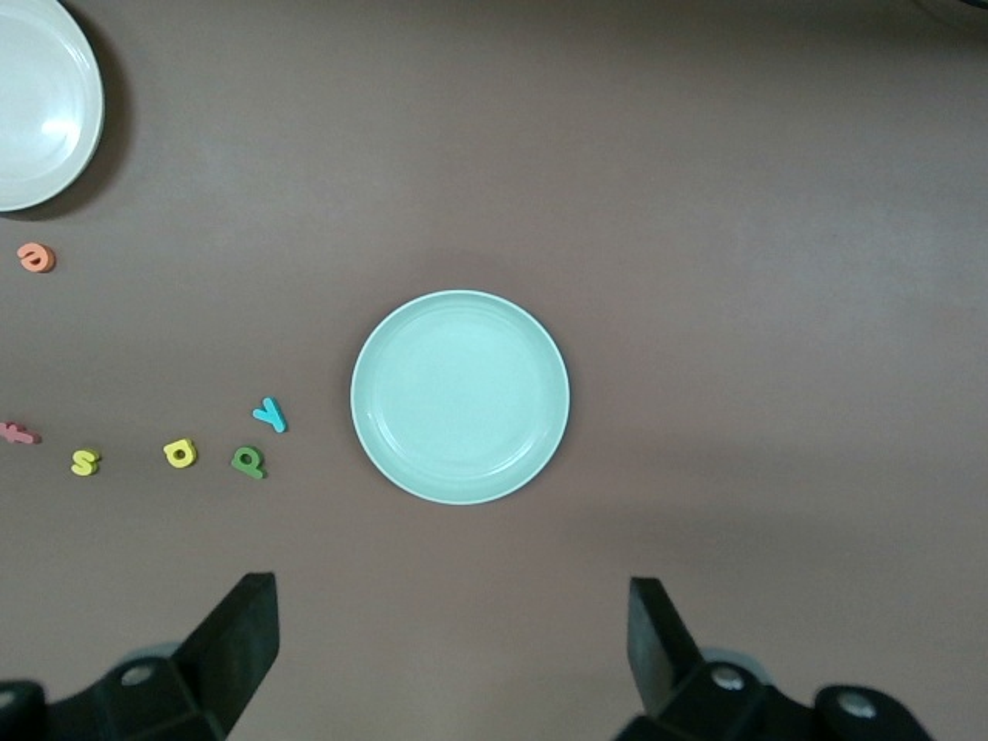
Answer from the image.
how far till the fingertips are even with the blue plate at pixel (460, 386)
Around 40.4 centimetres to go.
